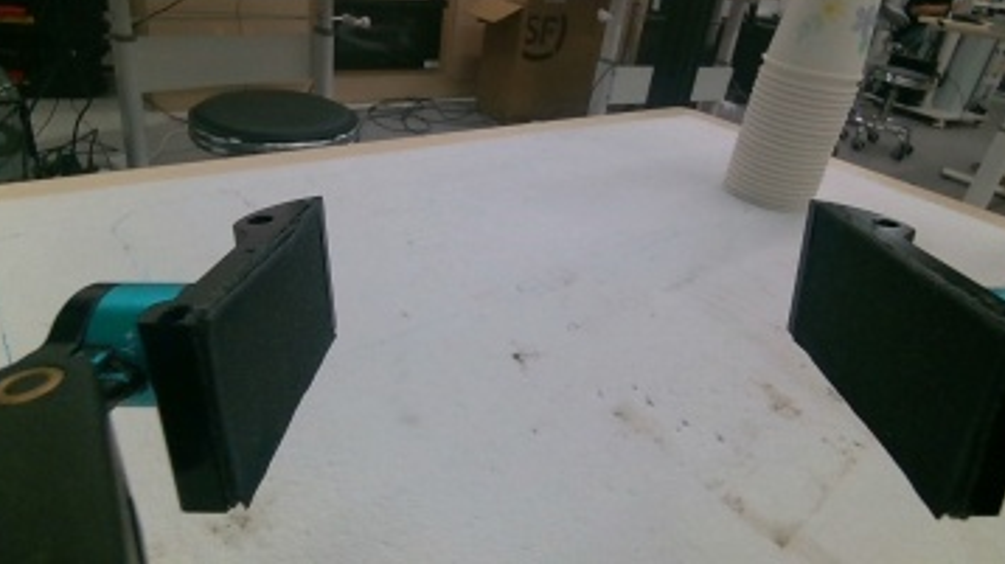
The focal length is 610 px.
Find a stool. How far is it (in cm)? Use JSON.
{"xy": [254, 122], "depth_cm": 112.5}
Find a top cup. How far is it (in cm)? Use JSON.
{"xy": [829, 23], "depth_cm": 42.5}
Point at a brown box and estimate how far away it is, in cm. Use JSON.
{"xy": [543, 35], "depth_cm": 264.1}
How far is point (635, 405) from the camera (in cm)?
25.2
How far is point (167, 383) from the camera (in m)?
0.06
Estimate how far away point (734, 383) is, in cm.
27.4
